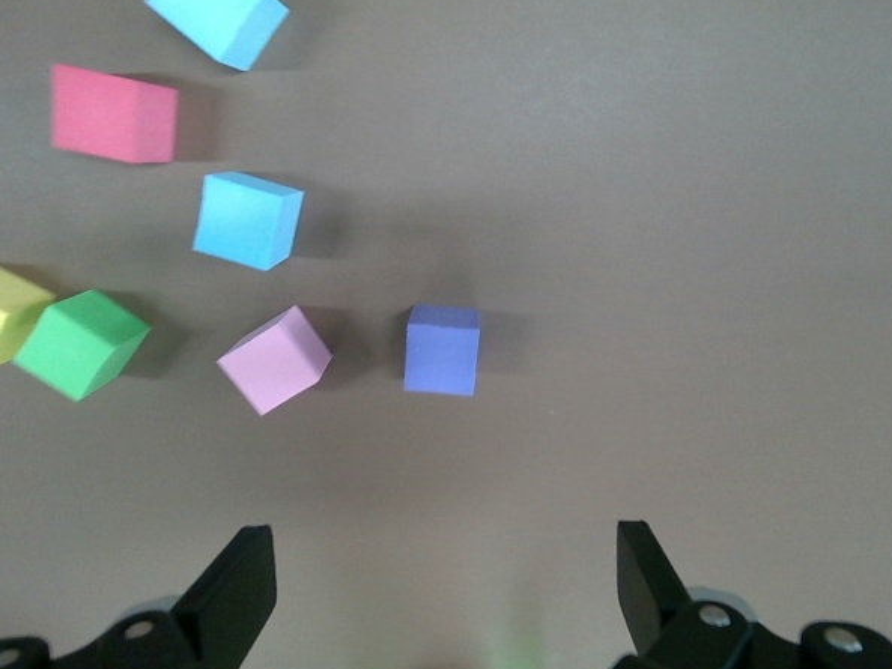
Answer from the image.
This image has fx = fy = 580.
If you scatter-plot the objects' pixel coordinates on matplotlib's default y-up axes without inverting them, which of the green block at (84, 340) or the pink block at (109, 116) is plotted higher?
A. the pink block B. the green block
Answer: B.
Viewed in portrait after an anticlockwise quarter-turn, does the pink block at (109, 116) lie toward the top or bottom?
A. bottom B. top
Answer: A.
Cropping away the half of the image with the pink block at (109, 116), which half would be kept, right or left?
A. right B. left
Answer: A.
